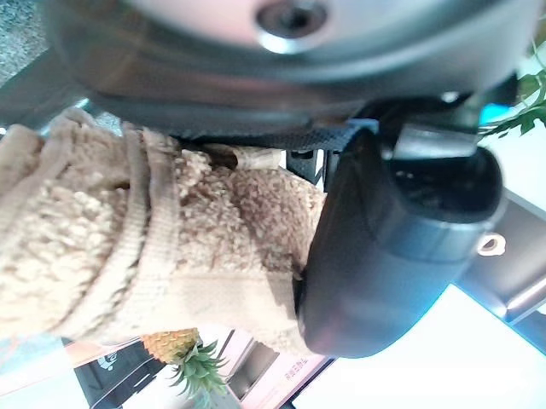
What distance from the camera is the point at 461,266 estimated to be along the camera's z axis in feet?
0.200

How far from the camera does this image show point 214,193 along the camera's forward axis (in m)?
0.078

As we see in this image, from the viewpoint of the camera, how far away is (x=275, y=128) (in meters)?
0.069

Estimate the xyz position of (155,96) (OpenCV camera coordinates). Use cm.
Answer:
(-3.1, -2.8, 6.0)

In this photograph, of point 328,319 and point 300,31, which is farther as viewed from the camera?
point 328,319

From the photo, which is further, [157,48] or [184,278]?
[184,278]

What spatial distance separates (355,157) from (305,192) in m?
0.033

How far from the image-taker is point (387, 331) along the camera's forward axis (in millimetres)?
75

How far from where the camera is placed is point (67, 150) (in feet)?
0.250

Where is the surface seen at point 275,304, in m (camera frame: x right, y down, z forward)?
(-0.003, 0.028, 0.080)

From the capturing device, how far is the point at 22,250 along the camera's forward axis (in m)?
0.067

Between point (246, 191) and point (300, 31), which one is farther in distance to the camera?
point (246, 191)

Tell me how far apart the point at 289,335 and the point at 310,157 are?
0.078m

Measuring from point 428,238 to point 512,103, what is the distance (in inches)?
1.60

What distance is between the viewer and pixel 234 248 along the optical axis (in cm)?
7.6

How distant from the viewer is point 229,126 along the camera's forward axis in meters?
0.070

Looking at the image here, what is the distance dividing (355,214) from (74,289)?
0.261 ft

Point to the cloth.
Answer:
[103, 247]
